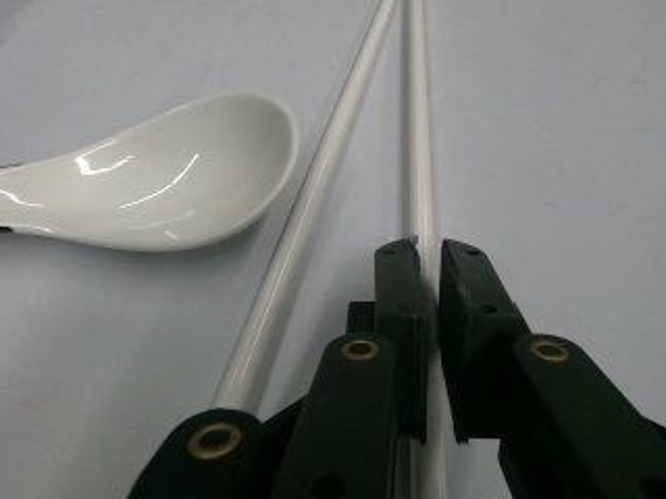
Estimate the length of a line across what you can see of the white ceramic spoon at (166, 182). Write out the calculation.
Actual size ≈ 6.4 cm
Edges: (7, 230), (297, 144)
Size in the image = √((297 − 7)² + (230 − 144)²) = 302 px
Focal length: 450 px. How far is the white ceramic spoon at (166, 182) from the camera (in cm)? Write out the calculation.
Depth = focal length × actual size ÷ size in the image = 450 × 6.4 ÷ 302 = 9.5 cm
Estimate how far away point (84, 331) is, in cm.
10.6
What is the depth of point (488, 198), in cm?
13.4
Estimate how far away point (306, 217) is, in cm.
12.5
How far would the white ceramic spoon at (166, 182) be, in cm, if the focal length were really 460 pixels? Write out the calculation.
Depth = focal length × actual size ÷ size in the image = 460 × 6.4 ÷ 302 = 9.7 cm
